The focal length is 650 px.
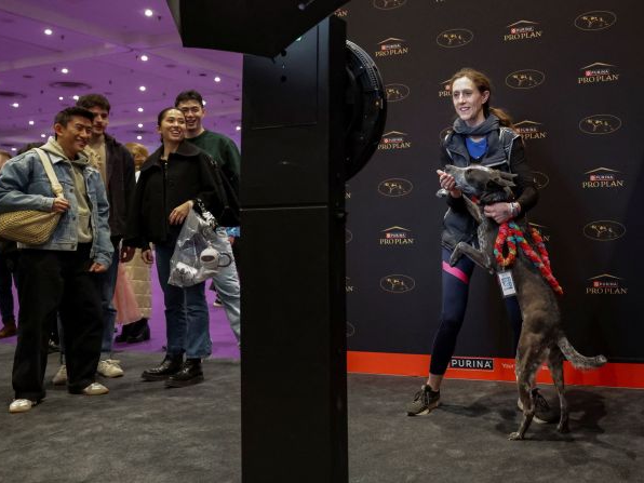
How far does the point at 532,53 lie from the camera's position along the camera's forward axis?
4.32 m

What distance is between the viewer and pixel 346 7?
4.94 metres

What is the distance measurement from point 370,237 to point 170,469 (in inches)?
98.2

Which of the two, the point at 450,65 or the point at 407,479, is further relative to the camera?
the point at 450,65

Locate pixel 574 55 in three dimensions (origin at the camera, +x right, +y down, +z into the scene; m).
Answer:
(1.66, -1.22, 4.23)

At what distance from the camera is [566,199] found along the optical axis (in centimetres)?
424

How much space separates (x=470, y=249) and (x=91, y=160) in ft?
9.08

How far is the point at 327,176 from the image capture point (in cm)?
173

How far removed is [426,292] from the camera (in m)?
4.60

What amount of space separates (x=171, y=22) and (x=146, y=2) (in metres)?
1.08

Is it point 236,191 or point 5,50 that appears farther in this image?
point 5,50

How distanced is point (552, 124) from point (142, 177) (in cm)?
280

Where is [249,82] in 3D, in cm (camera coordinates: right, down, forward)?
(-21, -45, 184)

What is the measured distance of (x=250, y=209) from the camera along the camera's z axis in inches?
72.5

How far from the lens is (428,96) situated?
4.64m

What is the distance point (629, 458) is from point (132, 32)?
11.5 metres

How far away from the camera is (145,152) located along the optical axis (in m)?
6.27

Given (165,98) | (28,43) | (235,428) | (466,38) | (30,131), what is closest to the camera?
(235,428)

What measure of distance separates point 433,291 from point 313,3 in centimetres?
325

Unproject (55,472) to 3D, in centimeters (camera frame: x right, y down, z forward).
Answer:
(-110, 96, 270)

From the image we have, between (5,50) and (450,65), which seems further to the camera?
(5,50)

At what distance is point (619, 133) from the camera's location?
4119 millimetres

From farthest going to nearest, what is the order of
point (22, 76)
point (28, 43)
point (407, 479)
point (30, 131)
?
1. point (30, 131)
2. point (22, 76)
3. point (28, 43)
4. point (407, 479)
